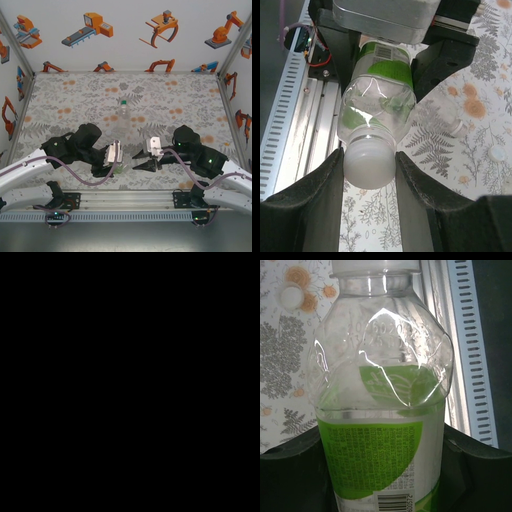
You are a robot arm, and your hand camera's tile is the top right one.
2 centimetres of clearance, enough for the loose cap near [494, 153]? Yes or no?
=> no
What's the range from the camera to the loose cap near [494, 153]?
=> approximately 16.8 inches
